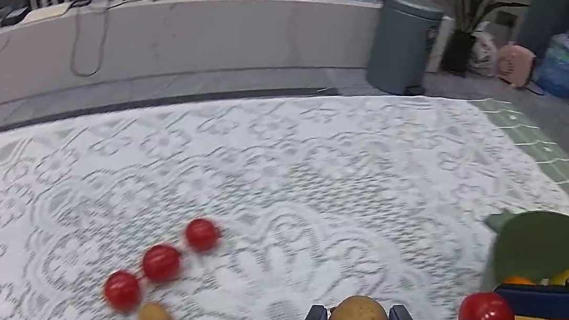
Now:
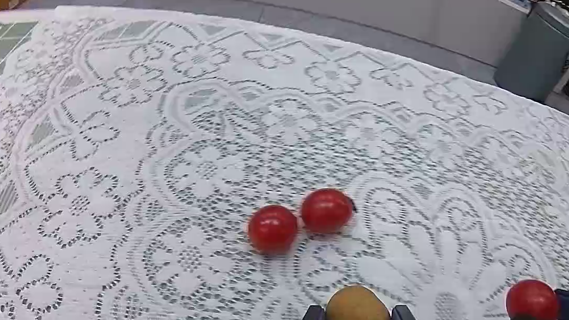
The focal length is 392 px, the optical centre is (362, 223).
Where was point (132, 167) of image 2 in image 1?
[20, 273]
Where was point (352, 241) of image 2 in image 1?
[190, 282]
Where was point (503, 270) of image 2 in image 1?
[336, 265]
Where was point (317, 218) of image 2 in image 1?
[154, 271]
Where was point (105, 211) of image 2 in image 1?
[8, 313]
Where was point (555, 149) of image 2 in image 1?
[393, 134]
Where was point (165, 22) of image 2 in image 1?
[26, 139]
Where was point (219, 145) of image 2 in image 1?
[78, 235]
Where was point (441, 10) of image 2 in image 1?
[297, 32]
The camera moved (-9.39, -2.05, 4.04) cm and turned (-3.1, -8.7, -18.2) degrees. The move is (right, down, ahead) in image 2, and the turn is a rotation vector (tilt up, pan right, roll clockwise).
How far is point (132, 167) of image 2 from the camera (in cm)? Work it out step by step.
In image 1: (20, 273)
Lens distortion: too large to triangulate
Depth: about 25.0 cm
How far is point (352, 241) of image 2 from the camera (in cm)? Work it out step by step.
In image 1: (190, 282)
Lens distortion: too large to triangulate
Depth: about 27.6 cm
